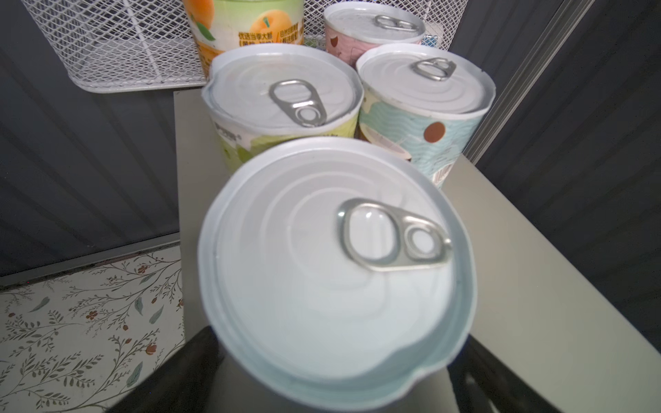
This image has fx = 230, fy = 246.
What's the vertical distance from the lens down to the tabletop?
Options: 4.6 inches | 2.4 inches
4.6 inches
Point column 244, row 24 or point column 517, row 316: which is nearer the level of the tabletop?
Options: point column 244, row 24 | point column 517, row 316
point column 517, row 316
